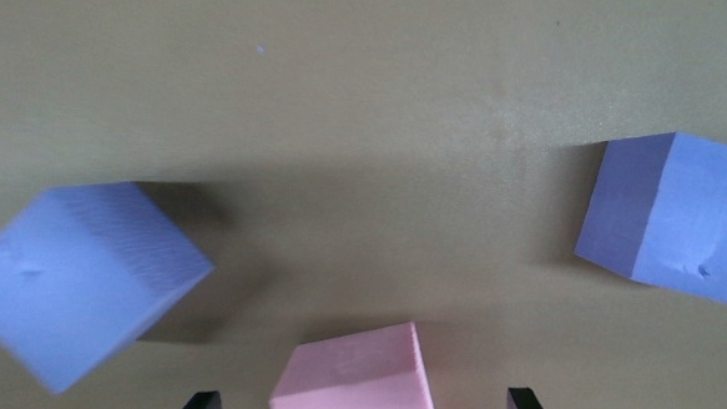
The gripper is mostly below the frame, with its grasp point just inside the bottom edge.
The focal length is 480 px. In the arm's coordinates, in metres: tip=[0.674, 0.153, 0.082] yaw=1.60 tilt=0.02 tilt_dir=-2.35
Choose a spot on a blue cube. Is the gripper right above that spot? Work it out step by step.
Blue cube: pixel (688, 215)
Spot straight below the gripper: (376, 326)
Gap right in the picture ≈ 0.125 m
Gap up in the picture ≈ 0.058 m
Picture right, in the arm's axes = (cos(yaw), sin(yaw)) = (cos(1.60), sin(1.60)) = (-0.029, 1.000)
Picture up, in the arm's axes = (-sin(yaw), cos(yaw)) = (-1.000, -0.029)
Move = gap right × picture right + gap up × picture up = 0.125 × (-0.029, 1.000) + 0.058 × (-1.000, -0.029) = (-0.062, 0.123) m
New position = tip + move = (0.674, 0.153) + (-0.062, 0.123) = (0.612, 0.276) m
Length of the move = √((-0.062)² + 0.123²) = 0.138 m
Lined up (within 0.02 m)? 0.138 ≥ 0.02, so no
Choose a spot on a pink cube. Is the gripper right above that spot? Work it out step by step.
Pink cube: pixel (351, 404)
Spot straight below the gripper: (376, 326)
Gap right in the picture ≈ -0.008 m
Gap up in the picture ≈ -0.016 m
Picture right, in the arm's axes = (cos(yaw), sin(yaw)) = (cos(1.60), sin(1.60)) = (-0.029, 1.000)
Picture up, in the arm's axes = (-sin(yaw), cos(yaw)) = (-1.000, -0.029)
Move = gap right × picture right + gap up × picture up = -0.008 × (-0.029, 1.000) + (-0.016) × (-1.000, -0.029) = (0.016, -0.008) m
New position = tip + move = (0.674, 0.153) + (0.016, -0.008) = (0.690, 0.145) m
Length of the move = √(0.016² + (-0.008)²) = 0.018 m
Lined up (within 0.02 m)? 0.018 < 0.02, so yes
